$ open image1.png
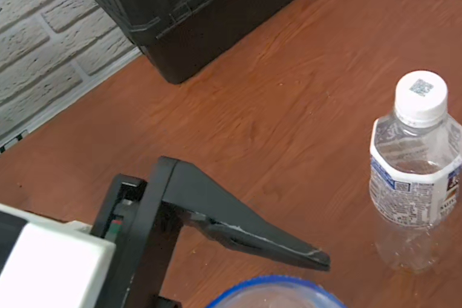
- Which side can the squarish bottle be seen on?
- right
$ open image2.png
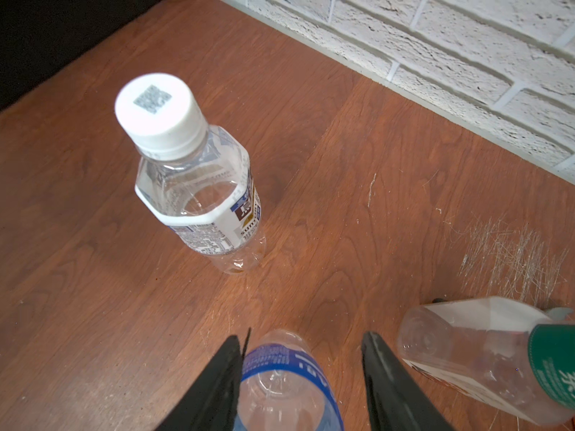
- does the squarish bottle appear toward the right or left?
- left
